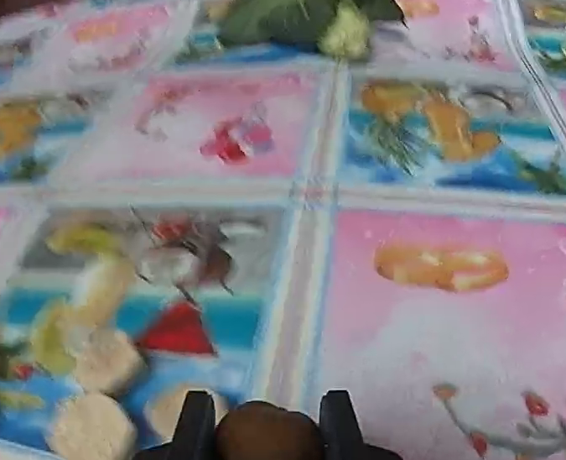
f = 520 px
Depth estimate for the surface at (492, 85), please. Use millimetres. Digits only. 320
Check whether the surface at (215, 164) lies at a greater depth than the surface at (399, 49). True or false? False
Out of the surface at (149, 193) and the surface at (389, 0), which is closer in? surface at (149, 193)
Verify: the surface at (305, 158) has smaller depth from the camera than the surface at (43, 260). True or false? False
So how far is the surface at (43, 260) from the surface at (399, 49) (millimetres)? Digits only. 292
